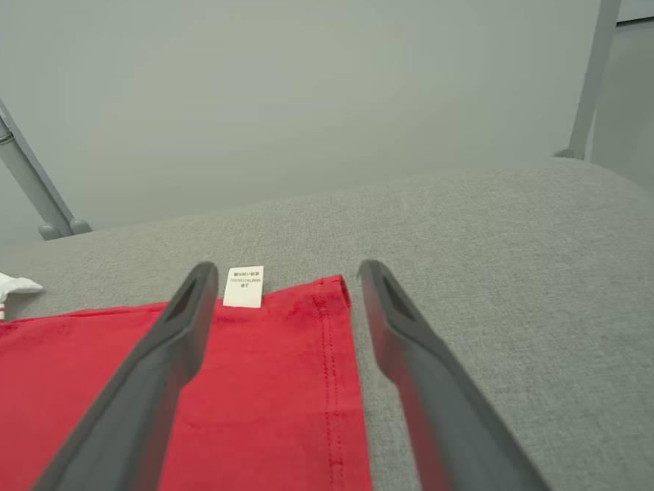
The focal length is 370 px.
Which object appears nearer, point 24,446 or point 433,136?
point 24,446

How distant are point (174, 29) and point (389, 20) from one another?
29.8 centimetres

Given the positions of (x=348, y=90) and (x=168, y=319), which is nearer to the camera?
(x=168, y=319)

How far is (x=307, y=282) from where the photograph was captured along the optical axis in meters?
0.258

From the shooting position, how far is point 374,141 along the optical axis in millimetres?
595

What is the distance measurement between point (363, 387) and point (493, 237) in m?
0.158

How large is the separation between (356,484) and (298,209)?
24.9 cm

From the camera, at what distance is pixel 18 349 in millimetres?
221

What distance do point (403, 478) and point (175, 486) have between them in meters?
0.100

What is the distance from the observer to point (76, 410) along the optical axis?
18.6 centimetres

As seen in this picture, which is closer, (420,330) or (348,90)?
(420,330)

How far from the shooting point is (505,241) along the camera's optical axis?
0.918ft

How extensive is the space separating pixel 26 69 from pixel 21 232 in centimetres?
34.7

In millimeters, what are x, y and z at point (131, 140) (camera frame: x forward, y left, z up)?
(583, 335, 182)

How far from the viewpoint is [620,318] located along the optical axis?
0.218 m

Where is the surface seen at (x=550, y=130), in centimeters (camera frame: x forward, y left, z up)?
(58.8, -33.5, 17.4)

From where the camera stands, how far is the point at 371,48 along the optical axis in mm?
510

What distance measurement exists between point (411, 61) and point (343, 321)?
440 mm

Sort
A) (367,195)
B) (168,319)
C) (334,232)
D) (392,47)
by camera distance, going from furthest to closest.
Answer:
(392,47)
(367,195)
(334,232)
(168,319)

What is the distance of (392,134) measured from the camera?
1.929ft

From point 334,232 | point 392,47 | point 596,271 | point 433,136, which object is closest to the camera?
point 596,271

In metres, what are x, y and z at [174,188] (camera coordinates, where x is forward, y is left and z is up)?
(0.641, 0.283, 0.105)

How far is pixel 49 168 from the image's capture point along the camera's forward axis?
0.609m
